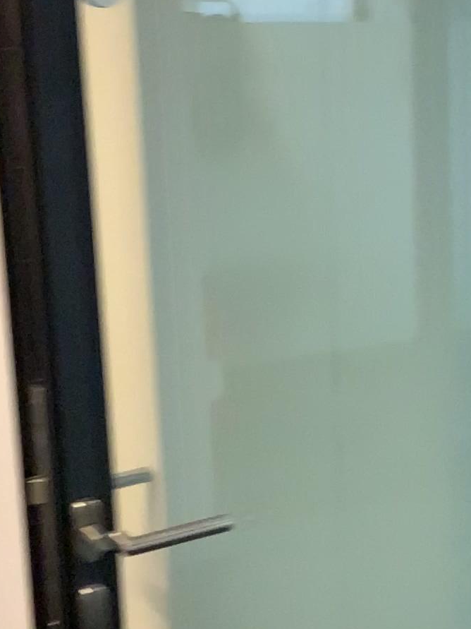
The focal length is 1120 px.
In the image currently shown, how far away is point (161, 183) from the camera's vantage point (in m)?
1.37

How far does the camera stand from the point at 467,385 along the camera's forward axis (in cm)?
170

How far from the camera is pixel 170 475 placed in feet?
4.73

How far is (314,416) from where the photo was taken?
156cm

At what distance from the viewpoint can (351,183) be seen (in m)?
1.54

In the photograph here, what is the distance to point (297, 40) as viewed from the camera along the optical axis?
1.47m

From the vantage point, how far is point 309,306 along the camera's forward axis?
60.3 inches

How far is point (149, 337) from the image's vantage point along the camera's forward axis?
4.50ft

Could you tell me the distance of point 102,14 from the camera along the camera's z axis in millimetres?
1367
